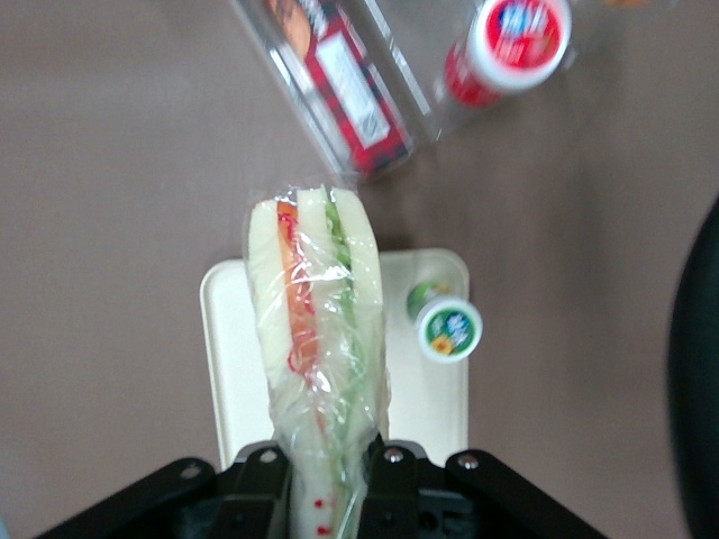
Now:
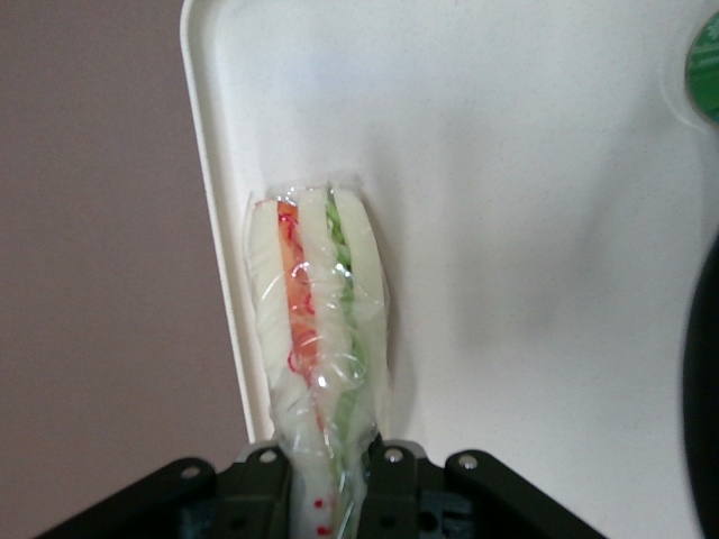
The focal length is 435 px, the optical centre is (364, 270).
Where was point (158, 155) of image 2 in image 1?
[182, 333]
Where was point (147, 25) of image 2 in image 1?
[181, 280]
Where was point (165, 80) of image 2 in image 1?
[187, 303]
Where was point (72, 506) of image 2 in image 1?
hidden
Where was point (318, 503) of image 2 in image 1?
moved
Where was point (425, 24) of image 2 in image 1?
hidden
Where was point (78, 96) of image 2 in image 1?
[144, 307]
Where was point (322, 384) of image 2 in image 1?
moved
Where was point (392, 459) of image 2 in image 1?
on the gripper
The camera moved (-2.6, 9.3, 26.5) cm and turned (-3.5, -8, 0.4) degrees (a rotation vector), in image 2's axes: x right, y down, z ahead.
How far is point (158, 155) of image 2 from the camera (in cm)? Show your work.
Match in image 1: (182, 333)
Lens distortion: small
With the camera's turn undone = (182, 333) rotated by (3.5, 8, -0.4) degrees = (251, 305)
Parallax in y = 305 - 155 = 150 px
Pixels from centre = 305 - 270 = 35 px
Depth = (focal length * move down - pixels from centre * move ahead) / parallax = (435 * 9.3 - 35 * 26.5) / 150 = (4045.5 - 927.5) / 150 = 3118 / 150 = 20.8 cm
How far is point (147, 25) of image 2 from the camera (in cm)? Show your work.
Match in image 1: (181, 280)
Lens distortion: small
With the camera's turn undone = (181, 280) rotated by (3.5, 8, -0.4) degrees = (249, 255)
Parallax in y = 255 - 25 = 230 px
Pixels from centre = 255 - 270 = -15 px
Depth = (focal length * move down - pixels from centre * move ahead) / parallax = (435 * 9.3 - (-15) * 26.5) / 230 = (4045.5 - (-397.5)) / 230 = 4443 / 230 = 19.3 cm
